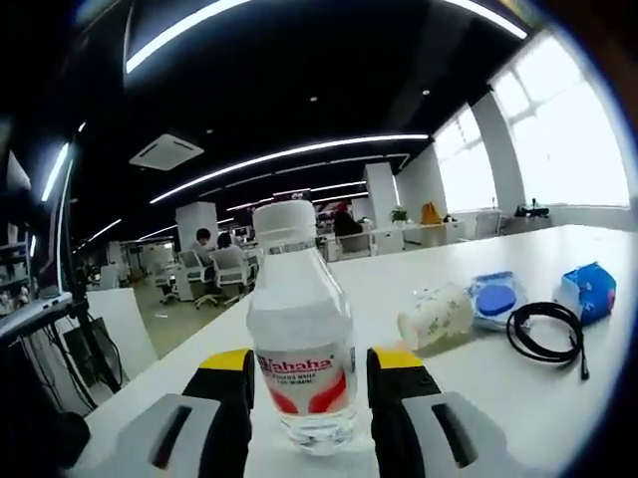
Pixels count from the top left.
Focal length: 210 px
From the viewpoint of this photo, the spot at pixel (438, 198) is 4242 millimetres away.
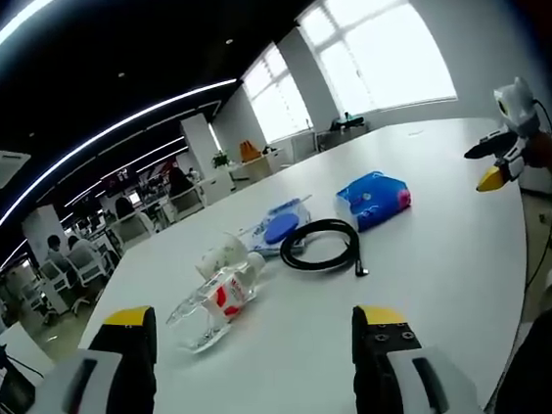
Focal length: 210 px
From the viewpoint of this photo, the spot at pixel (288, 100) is 3719 millimetres away.
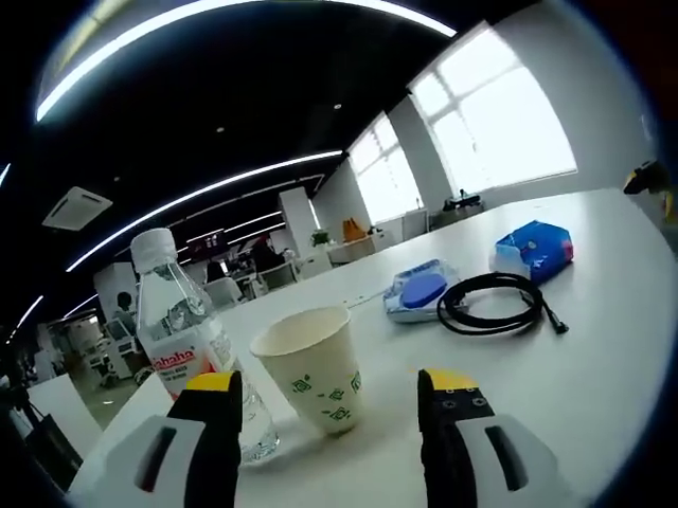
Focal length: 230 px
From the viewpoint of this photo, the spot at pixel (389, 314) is 278 millimetres away.
